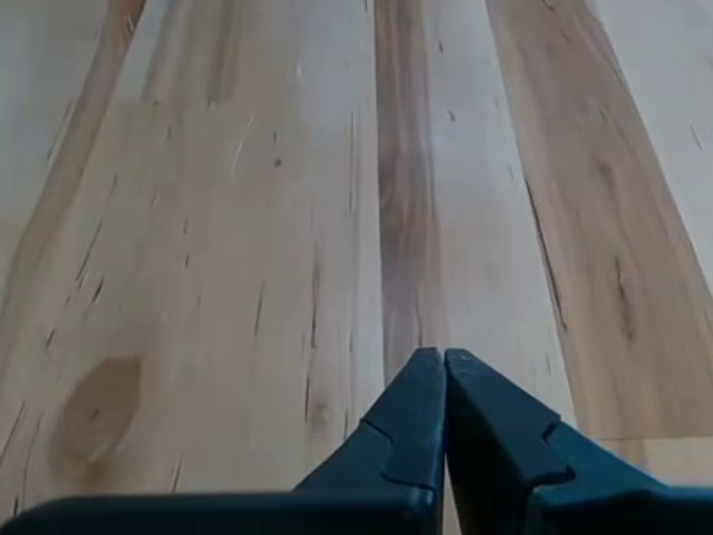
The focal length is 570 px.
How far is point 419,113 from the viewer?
0.187 m

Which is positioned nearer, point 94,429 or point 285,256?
point 94,429

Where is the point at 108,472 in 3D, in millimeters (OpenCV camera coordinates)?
(-53, 44, 126)

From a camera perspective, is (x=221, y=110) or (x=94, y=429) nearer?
(x=94, y=429)

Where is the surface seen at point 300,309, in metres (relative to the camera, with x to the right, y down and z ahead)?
(-0.014, 0.011, 0.147)

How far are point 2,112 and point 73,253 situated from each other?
0.223ft

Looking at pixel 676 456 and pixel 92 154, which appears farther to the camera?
pixel 92 154

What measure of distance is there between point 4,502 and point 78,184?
8.9cm

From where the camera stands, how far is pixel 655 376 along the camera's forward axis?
0.437 ft

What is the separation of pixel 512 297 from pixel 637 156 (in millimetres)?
70

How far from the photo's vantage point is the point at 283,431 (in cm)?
13.0

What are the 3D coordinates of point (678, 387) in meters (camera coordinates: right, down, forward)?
(0.077, 0.029, 0.132)

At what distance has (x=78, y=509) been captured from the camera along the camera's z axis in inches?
1.39

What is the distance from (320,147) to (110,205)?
0.207 ft

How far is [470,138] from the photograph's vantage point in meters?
0.180

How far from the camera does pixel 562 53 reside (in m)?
0.204

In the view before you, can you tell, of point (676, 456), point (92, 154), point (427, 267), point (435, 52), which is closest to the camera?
point (676, 456)

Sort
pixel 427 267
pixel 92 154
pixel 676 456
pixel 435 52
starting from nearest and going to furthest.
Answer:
pixel 676 456 → pixel 427 267 → pixel 92 154 → pixel 435 52

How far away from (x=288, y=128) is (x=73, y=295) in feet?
0.262

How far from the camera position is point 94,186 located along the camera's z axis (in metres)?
0.173

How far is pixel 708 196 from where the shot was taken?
16.5cm

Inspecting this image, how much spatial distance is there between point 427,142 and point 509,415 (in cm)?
12.1

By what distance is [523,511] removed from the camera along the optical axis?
59 mm
